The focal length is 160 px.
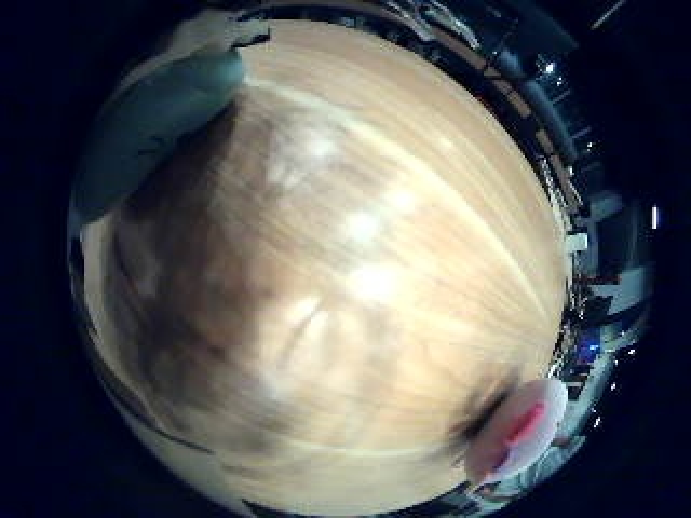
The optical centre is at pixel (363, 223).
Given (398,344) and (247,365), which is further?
(398,344)

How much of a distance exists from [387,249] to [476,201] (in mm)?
83

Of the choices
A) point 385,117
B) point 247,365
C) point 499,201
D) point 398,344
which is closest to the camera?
point 247,365

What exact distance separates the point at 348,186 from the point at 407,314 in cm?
6.3

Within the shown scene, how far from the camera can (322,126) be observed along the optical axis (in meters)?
0.07

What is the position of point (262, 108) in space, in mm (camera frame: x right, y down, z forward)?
(-55, -74, 65)

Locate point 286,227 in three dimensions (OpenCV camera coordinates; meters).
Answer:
(-0.029, -0.005, 0.060)

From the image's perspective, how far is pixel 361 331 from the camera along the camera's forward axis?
0.200 feet

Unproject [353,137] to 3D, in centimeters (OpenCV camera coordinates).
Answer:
(-0.4, -5.5, 7.8)

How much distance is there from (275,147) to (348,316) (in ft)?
0.27

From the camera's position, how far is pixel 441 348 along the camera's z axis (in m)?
0.07

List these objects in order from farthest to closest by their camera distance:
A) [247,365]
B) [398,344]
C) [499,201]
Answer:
[499,201] > [398,344] > [247,365]

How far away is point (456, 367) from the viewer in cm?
7.1

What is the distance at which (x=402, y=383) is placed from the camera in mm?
61

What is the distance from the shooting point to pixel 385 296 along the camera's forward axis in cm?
6.7

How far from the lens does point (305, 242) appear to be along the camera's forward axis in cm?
6.1

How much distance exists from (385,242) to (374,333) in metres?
0.04

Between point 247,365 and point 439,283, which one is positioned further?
point 439,283

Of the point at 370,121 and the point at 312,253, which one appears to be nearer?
the point at 312,253

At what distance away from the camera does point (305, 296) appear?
0.06 m

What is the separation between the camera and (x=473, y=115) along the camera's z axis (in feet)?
0.47

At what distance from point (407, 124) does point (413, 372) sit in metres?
0.15
